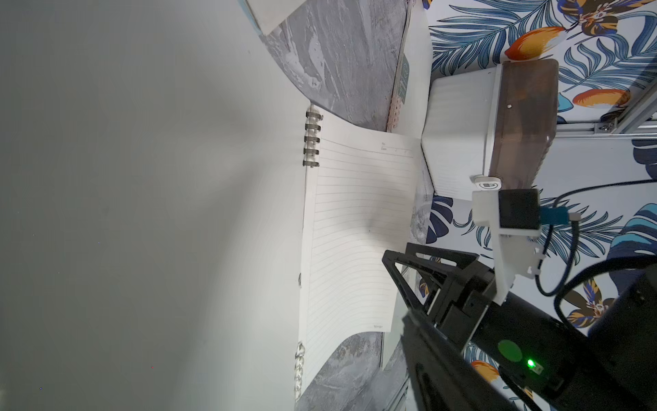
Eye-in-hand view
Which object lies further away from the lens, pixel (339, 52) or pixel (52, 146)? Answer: pixel (339, 52)
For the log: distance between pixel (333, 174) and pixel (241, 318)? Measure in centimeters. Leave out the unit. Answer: 14.4
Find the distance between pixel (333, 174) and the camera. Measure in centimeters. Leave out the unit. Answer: 23.8
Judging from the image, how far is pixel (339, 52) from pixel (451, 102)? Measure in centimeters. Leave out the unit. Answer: 37.5
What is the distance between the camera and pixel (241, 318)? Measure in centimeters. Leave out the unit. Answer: 16.7
